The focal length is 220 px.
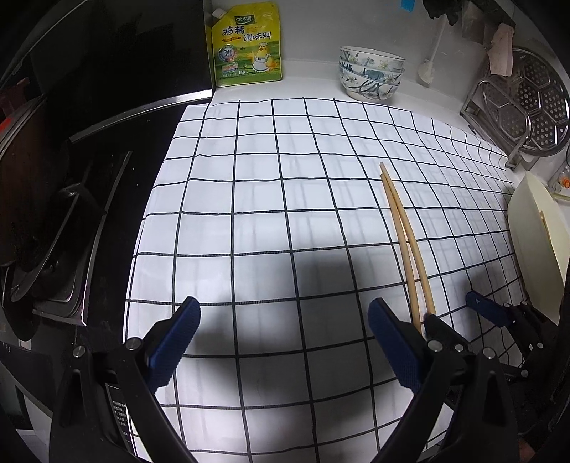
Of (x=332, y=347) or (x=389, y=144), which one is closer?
(x=332, y=347)

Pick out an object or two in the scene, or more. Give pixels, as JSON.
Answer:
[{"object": "glossy yellow seasoning pouch", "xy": [246, 46]}, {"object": "cream cutting board", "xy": [534, 232]}, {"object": "perforated steel steamer plate", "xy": [531, 107]}]

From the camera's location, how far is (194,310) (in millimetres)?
101

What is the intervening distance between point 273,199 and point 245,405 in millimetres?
171

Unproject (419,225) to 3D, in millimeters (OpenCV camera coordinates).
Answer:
(140, -13, 195)

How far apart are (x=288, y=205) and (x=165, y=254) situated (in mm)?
115

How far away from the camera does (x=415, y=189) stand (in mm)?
220

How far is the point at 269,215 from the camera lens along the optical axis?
189 mm

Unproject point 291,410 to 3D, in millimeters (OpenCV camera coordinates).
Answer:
(5, 117, 115)

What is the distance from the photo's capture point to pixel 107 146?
0.809 ft

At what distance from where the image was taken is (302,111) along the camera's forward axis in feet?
0.865

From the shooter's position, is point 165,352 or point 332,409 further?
point 332,409

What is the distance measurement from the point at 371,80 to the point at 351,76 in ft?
0.111

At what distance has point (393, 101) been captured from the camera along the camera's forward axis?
345mm

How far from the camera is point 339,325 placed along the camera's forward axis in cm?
14.8

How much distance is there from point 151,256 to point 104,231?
9.0 cm

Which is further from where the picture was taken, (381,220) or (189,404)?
(381,220)

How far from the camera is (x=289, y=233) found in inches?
7.14
